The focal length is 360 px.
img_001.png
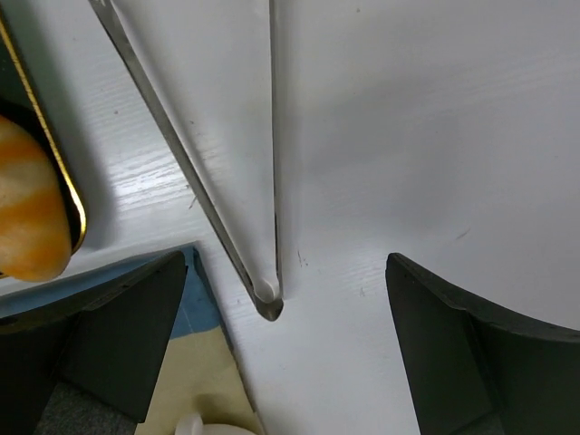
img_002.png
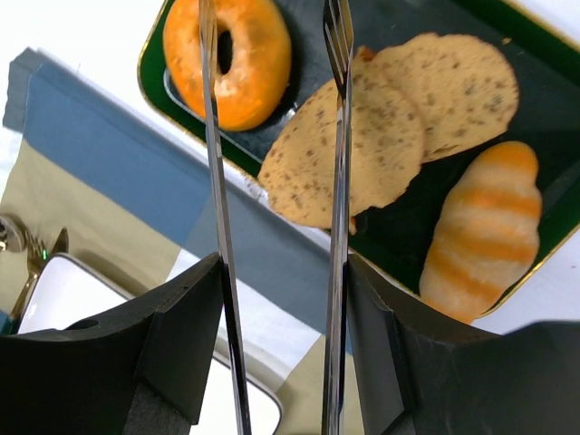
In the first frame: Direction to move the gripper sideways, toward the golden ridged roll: left.
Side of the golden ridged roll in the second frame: right.
